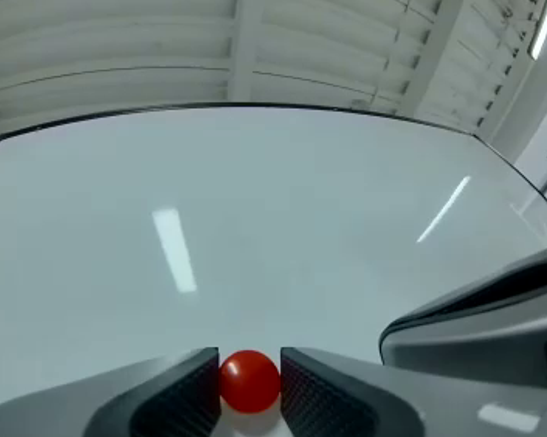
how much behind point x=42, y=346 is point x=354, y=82 Around 1.54 metres
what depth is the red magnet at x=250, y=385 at Around 0.10 metres
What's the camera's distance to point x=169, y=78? Around 1.21 metres
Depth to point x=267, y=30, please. Around 1.20 metres
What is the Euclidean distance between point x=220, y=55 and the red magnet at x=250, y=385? Around 1.58 metres
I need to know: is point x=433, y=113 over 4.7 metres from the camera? No
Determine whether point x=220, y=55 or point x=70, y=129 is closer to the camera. Point x=70, y=129
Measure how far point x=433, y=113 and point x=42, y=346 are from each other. Around 2.87 metres
